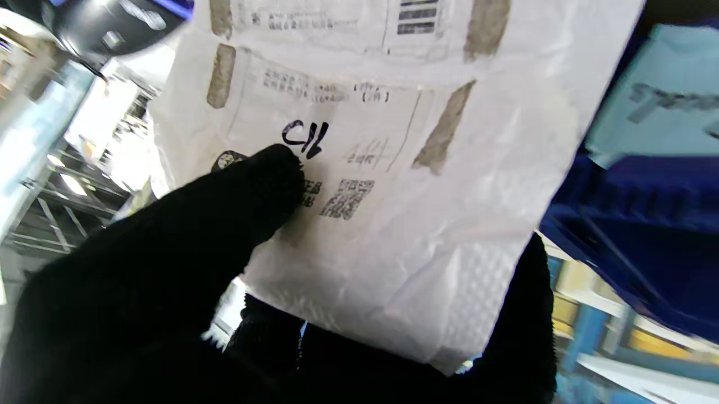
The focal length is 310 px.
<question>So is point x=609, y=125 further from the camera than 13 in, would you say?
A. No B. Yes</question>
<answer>A</answer>
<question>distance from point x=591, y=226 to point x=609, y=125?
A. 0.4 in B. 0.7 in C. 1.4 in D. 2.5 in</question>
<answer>D</answer>
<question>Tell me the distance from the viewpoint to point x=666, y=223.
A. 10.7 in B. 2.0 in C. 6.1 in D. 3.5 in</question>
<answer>C</answer>
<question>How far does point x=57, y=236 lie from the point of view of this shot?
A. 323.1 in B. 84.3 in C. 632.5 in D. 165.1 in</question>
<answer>D</answer>
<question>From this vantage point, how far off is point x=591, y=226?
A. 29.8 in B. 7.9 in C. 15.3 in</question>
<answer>B</answer>
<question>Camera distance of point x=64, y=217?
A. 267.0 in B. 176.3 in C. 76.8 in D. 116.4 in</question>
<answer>B</answer>
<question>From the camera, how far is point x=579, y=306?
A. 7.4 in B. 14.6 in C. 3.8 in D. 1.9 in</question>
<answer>B</answer>
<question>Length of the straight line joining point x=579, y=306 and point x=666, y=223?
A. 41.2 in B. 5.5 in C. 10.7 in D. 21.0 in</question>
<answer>C</answer>
